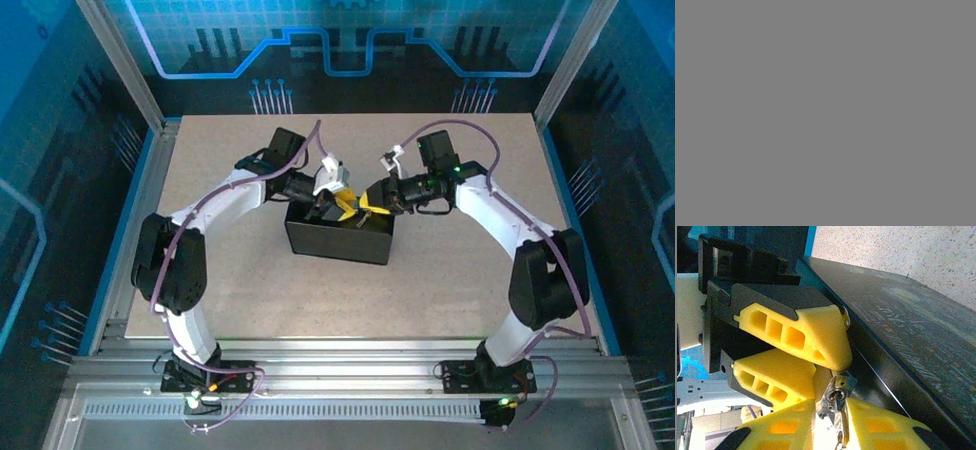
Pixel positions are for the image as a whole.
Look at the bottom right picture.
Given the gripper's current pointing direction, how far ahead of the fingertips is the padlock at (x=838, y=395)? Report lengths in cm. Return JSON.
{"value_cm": 0.7}

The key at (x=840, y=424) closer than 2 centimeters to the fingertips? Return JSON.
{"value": true}

